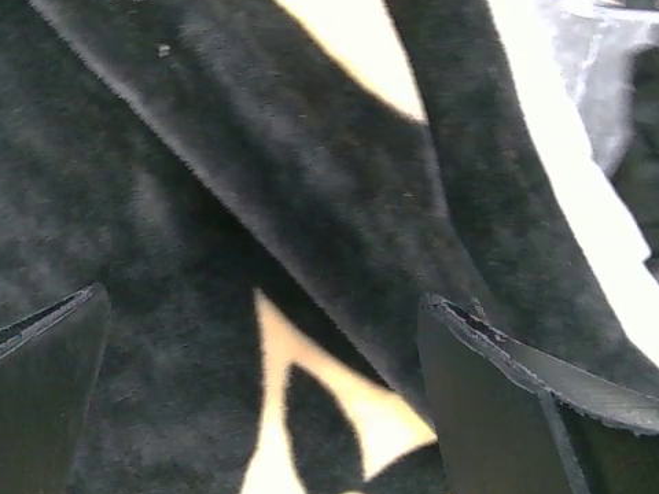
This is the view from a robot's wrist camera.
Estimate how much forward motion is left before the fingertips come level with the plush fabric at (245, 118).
55 millimetres or so.
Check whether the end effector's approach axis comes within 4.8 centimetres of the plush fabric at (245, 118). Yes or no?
Yes.
